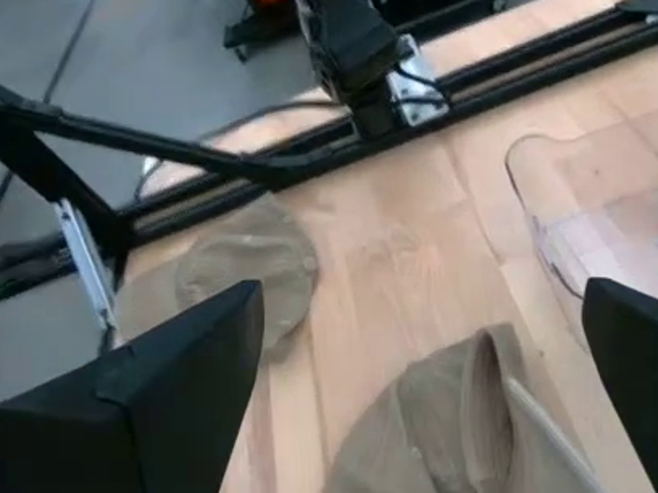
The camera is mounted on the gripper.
With the camera unmoved, the horizontal direction the cloth at [455, 435] must move in to be centred is left.
best vertical move in the frame to get away from the cloth at [455, 435]: up
